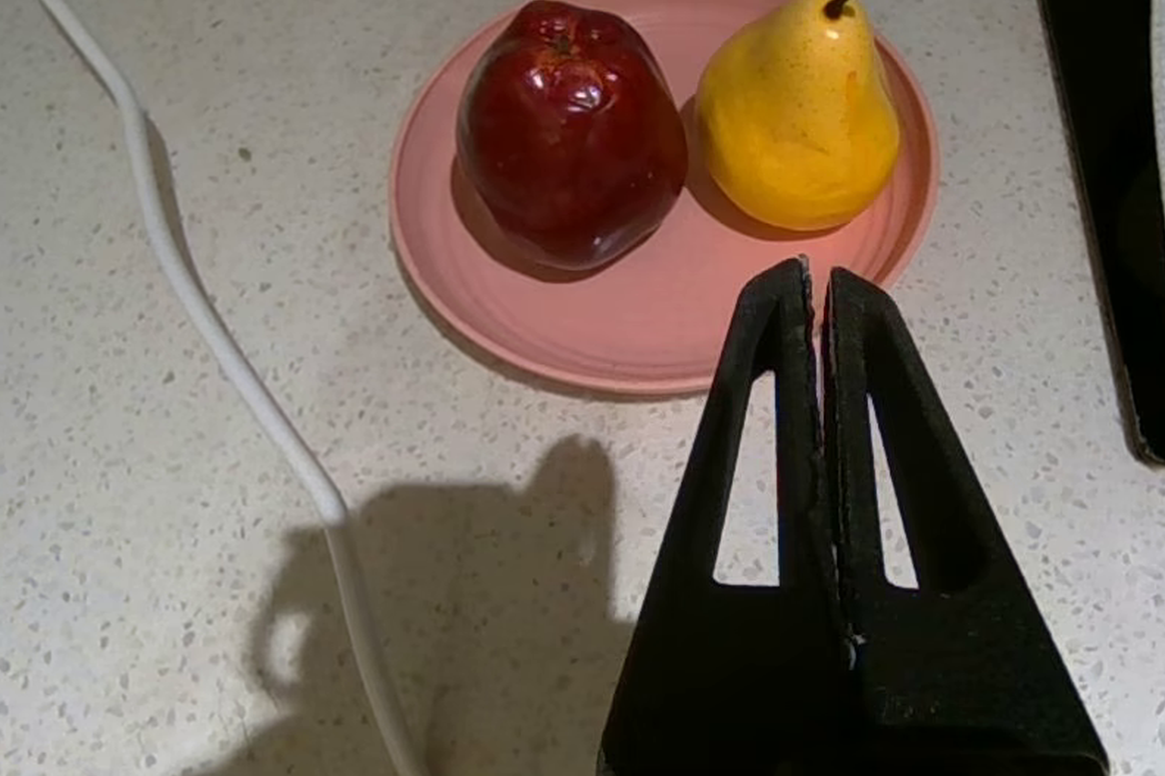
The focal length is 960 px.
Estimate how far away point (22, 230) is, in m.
0.367
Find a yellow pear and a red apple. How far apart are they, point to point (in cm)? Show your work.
Yellow pear: pixel (797, 118), depth ≈ 31.5 cm
Red apple: pixel (574, 155), depth ≈ 28.5 cm
Difference in the image plane ≈ 7.1 cm
Depth difference = 31.5 - 28.5 = 3.0 cm
Straight-line distance = √(difference in the image plane² + depth difference²) = √(7.1² + 3.0²) = 7.7 cm
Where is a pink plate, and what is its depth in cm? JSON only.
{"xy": [614, 331], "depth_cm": 33.2}
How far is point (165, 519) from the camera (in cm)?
30.5
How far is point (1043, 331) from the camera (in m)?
0.323
